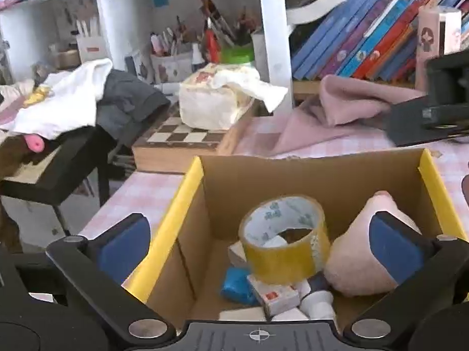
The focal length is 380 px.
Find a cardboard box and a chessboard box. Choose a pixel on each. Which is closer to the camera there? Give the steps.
Cardboard box: at (178, 278), depth ≈ 30.9 cm
Chessboard box: at (170, 144), depth ≈ 57.3 cm
Depths: 30.9 < 57.3
Answer: cardboard box
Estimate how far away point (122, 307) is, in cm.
6.5
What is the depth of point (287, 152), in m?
0.610
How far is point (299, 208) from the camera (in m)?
0.371
